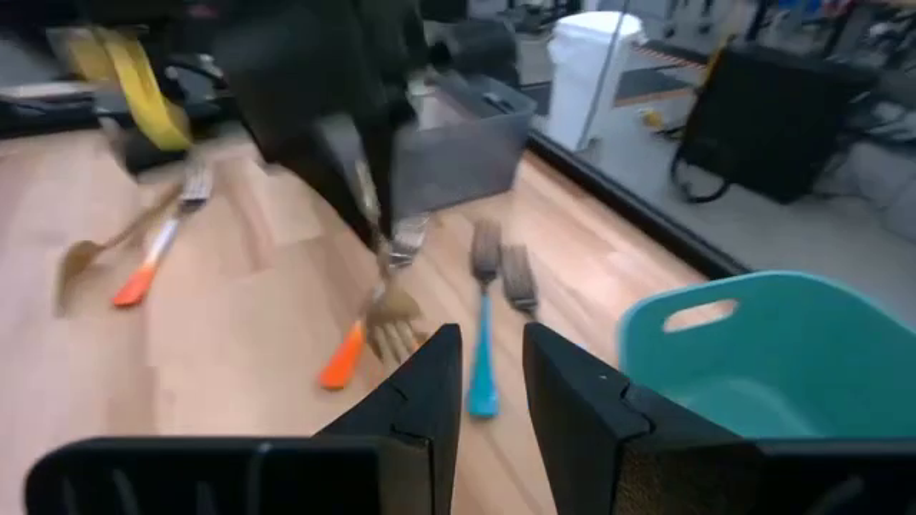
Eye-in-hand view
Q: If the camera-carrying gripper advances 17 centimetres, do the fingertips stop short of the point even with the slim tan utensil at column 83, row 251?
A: yes
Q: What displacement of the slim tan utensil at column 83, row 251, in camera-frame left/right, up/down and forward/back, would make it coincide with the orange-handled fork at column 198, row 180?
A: right: 2.7 centimetres, up: 7.0 centimetres, forward: 10.6 centimetres
